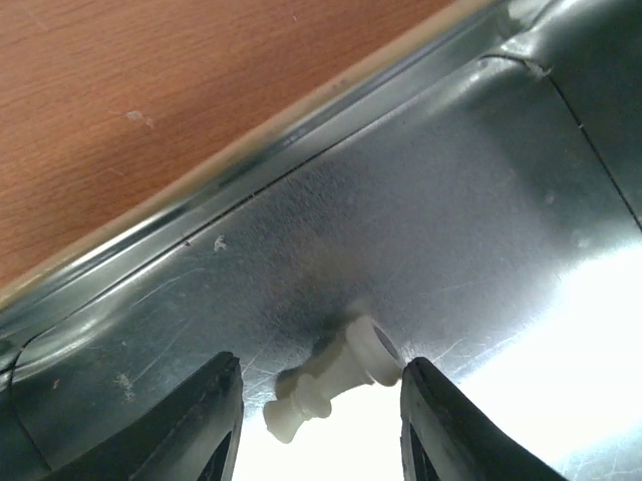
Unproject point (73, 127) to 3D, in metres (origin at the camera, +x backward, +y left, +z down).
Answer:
(-0.114, 0.073, -0.033)

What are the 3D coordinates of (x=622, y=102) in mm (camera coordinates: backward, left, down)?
(-98, -76, -34)

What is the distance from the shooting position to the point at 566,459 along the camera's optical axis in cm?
11.0

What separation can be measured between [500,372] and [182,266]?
94 millimetres

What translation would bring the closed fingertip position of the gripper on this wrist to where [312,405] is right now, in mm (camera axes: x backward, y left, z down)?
(-12, 4, 13)

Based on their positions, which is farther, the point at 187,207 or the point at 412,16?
the point at 412,16

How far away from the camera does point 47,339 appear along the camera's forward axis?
0.11 m

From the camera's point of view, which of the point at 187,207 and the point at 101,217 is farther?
the point at 101,217

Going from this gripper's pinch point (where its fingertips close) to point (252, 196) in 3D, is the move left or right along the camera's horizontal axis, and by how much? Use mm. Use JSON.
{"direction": "left", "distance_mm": 20}

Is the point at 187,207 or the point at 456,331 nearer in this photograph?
the point at 187,207

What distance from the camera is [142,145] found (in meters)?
0.11

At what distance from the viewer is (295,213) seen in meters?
0.11

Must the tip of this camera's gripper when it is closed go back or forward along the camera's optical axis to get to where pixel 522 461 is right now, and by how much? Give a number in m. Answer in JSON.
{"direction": "back", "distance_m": 0.043}

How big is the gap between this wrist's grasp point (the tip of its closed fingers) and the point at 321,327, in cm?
1.7

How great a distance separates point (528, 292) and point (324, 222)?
5.9 centimetres

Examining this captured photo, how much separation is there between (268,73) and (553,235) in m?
0.09

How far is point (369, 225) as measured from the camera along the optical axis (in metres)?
0.11

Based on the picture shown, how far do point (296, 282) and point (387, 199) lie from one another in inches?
1.34

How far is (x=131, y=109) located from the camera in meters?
0.11

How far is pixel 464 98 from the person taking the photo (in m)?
0.10

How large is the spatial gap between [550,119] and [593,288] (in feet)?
0.16

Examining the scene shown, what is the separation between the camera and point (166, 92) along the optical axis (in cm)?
11.2

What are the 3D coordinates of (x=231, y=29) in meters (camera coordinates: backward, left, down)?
(-0.111, 0.025, -0.060)

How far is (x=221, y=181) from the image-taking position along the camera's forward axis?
0.06m

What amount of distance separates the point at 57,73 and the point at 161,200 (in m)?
0.09
